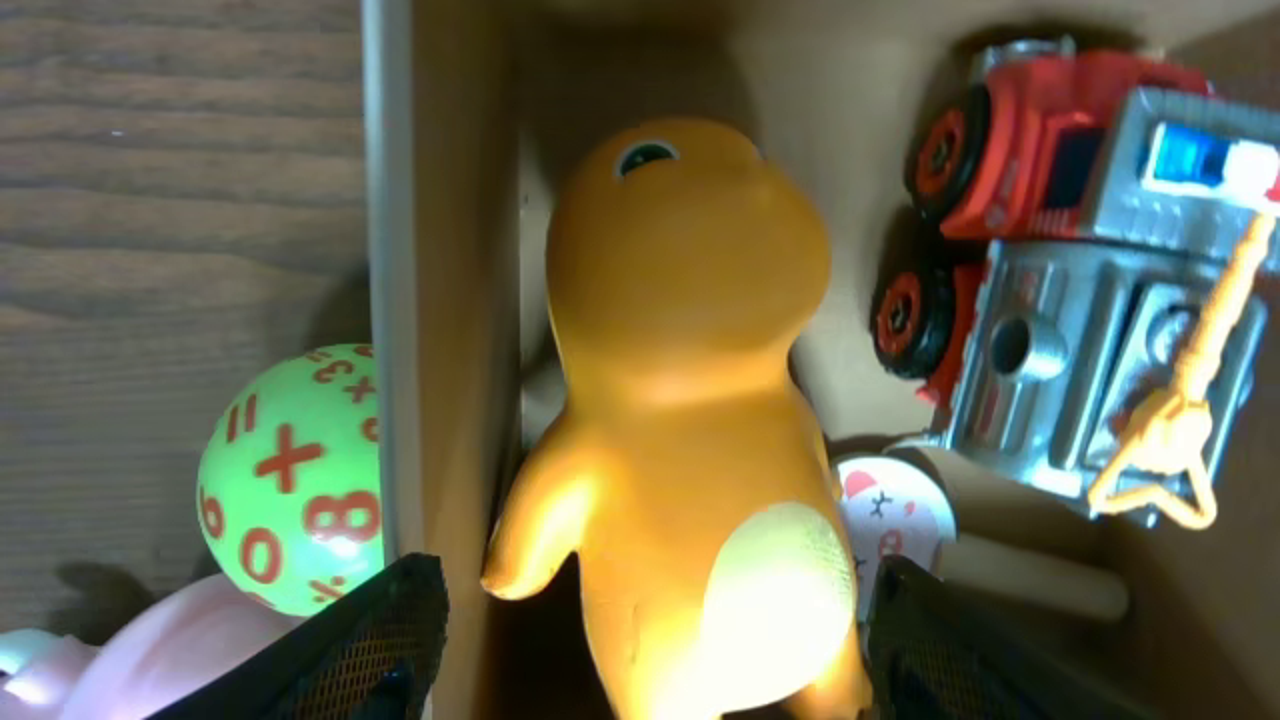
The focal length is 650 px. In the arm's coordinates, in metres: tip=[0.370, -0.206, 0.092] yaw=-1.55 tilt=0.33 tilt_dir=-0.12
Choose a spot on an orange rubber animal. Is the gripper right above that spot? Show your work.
Orange rubber animal: pixel (691, 381)
Going straight down, the gripper lands at: (632, 518)
Gap right in the picture ≈ 0.012 m
Gap up in the picture ≈ 0.026 m
Picture right, in the arm's axes = (cos(yaw), sin(yaw)) = (cos(-1.55), sin(-1.55)) = (0.021, -1.000)
Picture up, in the arm's axes = (-sin(yaw), cos(yaw)) = (1.000, 0.021)
Move = gap right · picture right + gap up · picture up = 0.012 · (0.021, -1.000) + 0.026 · (1.000, 0.021) = (0.026, -0.011) m
Target = tip + move = (0.370, -0.206) + (0.026, -0.011) = (0.396, -0.217) m
Length of the move = √(0.026² + (-0.011)²) = 0.028 m
Lined up (within 0.02 m)? 0.028 ≥ 0.02, so no
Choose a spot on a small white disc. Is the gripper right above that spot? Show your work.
Small white disc: pixel (895, 509)
Going straight down, the gripper lands at: (632, 518)
Gap right in the picture ≈ 0.083 m
Gap up in the picture ≈ -0.024 m
Picture right, in the arm's axes = (cos(yaw), sin(yaw)) = (cos(-1.55), sin(-1.55)) = (0.021, -1.000)
Picture up, in the arm's axes = (-sin(yaw), cos(yaw)) = (1.000, 0.021)
Move = gap right · picture right + gap up · picture up = 0.083 · (0.021, -1.000) + (-0.024) · (1.000, 0.021) = (-0.022, -0.084) m
Target = tip + move = (0.370, -0.206) + (-0.022, -0.084) = (0.348, -0.290) m
Length of the move = √((-0.022)² + (-0.084)²) = 0.087 m
Lined up (within 0.02 m)? 0.087 ≥ 0.02, so no
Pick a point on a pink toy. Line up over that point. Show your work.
Pink toy: pixel (183, 651)
Going straight down, the gripper lands at: (632, 518)
Gap right in the picture ≈ -0.112 m
Gap up in the picture ≈ -0.049 m
Picture right, in the arm's axes = (cos(yaw), sin(yaw)) = (cos(-1.55), sin(-1.55)) = (0.021, -1.000)
Picture up, in the arm's axes = (-sin(yaw), cos(yaw)) = (1.000, 0.021)
Move = gap right · picture right + gap up · picture up = -0.112 · (0.021, -1.000) + (-0.049) · (1.000, 0.021) = (-0.051, 0.111) m
Target = tip + move = (0.370, -0.206) + (-0.051, 0.111) = (0.319, -0.095) m
Length of the move = √((-0.051)² + 0.111²) = 0.122 m
Lined up before moving (within 0.02 m)? 0.122 ≥ 0.02, so no
